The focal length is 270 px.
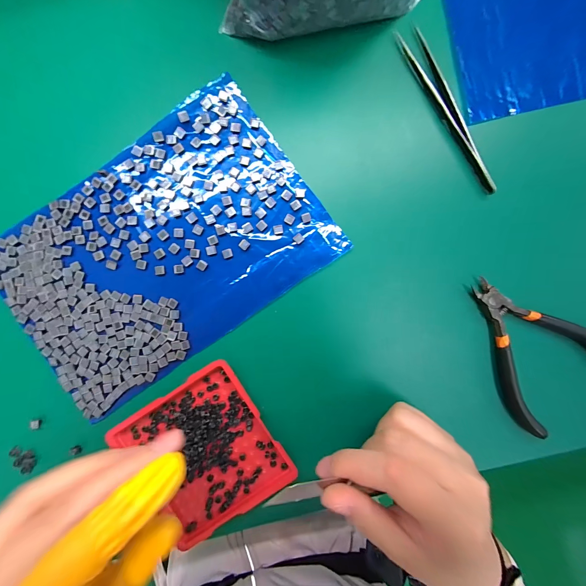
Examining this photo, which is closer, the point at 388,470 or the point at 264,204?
the point at 388,470

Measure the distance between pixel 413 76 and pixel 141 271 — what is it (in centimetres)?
24.3

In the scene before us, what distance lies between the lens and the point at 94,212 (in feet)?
0.628

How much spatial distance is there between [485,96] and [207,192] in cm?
21.1

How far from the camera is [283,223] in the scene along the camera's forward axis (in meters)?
0.193

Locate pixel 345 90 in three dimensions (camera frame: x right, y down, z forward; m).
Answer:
(0.045, -0.173, 0.228)

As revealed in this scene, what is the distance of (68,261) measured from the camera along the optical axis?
191 mm

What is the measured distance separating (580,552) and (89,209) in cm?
52.7

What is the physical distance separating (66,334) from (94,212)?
3.54 inches

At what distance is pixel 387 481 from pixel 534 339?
0.648 feet

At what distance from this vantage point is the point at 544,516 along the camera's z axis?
27.7 centimetres

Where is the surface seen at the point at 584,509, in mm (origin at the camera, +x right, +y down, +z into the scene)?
(269, 200, 246)

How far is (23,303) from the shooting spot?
191 mm

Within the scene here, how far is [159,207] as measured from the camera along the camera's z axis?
0.628ft

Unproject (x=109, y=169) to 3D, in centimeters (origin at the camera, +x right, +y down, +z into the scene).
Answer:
(-13.1, -8.9, 19.0)

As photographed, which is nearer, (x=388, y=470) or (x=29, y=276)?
(x=388, y=470)

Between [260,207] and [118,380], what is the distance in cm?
16.1

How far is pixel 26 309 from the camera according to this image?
0.190 meters

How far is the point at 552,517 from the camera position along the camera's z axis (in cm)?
27.1

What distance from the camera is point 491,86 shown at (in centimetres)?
19.1
